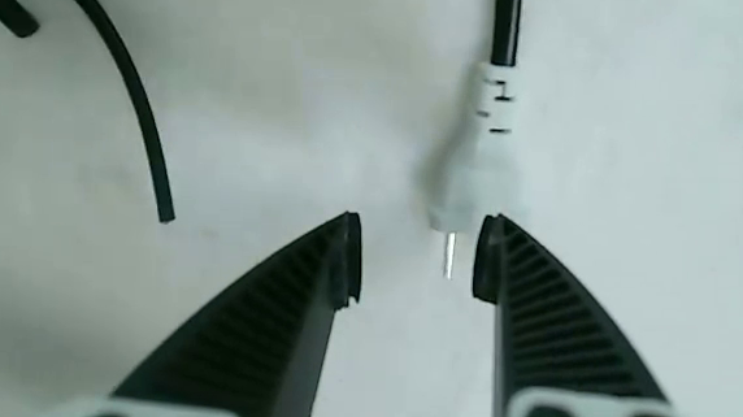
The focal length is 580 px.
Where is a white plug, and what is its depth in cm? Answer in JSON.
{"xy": [473, 185], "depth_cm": 14.3}
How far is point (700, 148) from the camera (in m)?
0.135
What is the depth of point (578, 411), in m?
0.077
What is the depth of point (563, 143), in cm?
13.6
